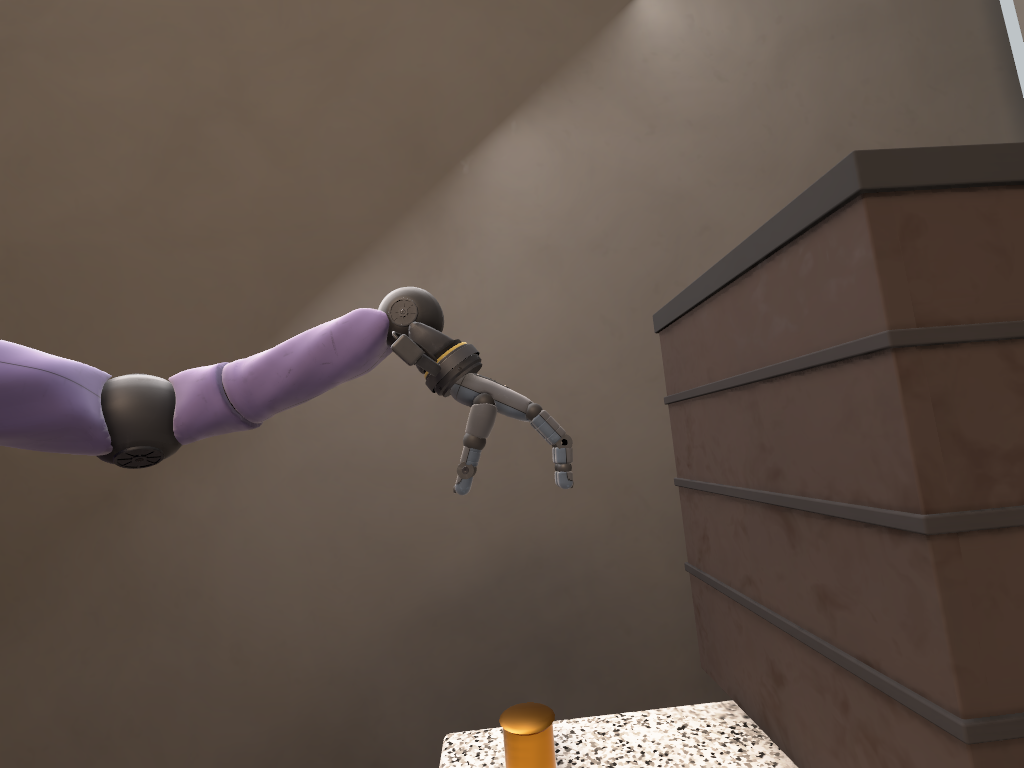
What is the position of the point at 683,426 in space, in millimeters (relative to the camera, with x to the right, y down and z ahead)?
(238, 59, 659)

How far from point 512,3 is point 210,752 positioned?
208.7cm

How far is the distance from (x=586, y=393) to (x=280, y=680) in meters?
1.00

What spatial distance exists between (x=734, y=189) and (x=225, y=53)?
146.9 centimetres

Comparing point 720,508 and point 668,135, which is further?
point 668,135

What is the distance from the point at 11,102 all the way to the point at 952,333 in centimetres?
202.1

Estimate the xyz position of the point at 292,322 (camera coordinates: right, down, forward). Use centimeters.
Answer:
(-56.6, -15.9, 122.4)

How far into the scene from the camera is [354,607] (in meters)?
1.14

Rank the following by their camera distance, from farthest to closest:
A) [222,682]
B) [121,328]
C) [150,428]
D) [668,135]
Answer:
1. [668,135]
2. [121,328]
3. [222,682]
4. [150,428]

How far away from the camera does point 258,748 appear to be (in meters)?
1.09

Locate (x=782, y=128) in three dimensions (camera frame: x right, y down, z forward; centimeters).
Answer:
(78.0, -73.6, 136.7)

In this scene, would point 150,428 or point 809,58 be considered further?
point 809,58

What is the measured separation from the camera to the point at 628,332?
1.26 m

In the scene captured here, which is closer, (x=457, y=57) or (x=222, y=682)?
(x=222, y=682)

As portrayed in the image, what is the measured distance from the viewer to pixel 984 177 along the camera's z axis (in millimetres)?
330

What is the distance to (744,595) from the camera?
0.53m

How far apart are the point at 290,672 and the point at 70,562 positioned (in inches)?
22.95

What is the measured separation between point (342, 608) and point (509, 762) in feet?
2.66

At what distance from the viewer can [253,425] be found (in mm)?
504

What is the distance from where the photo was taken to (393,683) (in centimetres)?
111.9

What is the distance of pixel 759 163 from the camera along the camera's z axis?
4.425 ft

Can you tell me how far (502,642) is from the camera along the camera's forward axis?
1.14 metres

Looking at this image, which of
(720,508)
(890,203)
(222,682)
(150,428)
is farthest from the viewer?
(222,682)
